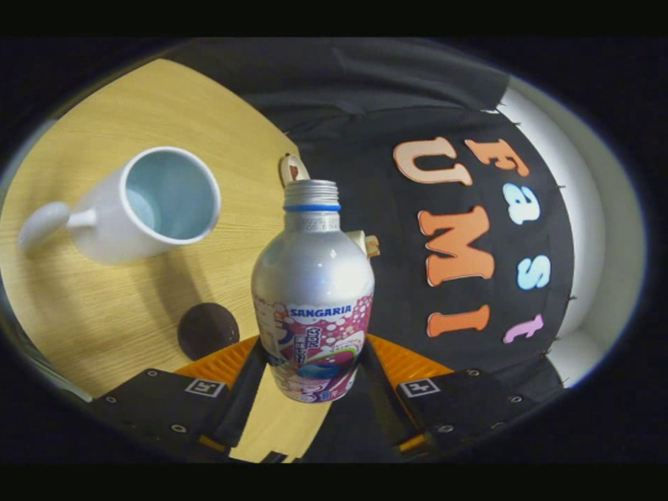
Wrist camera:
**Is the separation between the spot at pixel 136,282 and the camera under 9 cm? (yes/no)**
no

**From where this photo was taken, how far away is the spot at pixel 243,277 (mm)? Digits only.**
335

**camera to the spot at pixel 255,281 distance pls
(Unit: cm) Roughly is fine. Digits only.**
11

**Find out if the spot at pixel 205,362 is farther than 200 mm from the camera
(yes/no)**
no

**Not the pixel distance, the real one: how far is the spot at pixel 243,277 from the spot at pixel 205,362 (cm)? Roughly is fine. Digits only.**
26

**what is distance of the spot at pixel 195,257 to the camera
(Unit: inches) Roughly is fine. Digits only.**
9

